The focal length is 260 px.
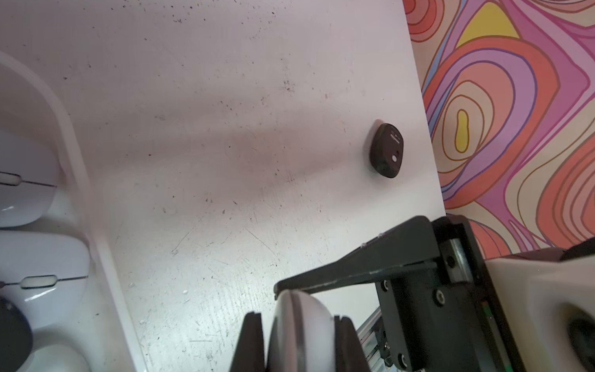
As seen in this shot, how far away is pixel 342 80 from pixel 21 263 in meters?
0.393

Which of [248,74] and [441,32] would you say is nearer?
[248,74]

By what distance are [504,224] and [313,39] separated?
0.571 metres

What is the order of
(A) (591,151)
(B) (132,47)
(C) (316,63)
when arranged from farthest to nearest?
(A) (591,151), (C) (316,63), (B) (132,47)

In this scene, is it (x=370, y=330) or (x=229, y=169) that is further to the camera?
(x=370, y=330)

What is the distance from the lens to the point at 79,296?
0.639 ft

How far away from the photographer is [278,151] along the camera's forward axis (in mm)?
326

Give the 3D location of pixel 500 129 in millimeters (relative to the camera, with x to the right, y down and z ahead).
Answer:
(442, -114, 538)

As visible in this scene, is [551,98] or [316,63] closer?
[316,63]

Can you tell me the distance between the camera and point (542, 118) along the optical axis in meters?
0.479

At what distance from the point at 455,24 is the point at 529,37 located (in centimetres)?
14.6

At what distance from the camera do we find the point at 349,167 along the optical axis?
405mm

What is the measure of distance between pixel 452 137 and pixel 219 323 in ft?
2.035

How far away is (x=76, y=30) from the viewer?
8.67 inches

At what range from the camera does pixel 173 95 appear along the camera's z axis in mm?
259

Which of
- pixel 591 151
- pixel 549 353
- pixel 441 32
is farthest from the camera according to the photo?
pixel 441 32

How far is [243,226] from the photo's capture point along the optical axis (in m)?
0.291

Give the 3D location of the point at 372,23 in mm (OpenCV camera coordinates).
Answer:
(140, -283, 477)

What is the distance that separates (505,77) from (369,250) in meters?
0.594

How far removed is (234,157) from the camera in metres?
0.291

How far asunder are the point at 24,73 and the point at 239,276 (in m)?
0.214

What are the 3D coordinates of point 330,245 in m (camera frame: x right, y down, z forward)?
(0.048, 0.077, 0.367)

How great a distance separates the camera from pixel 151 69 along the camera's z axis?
9.85 inches
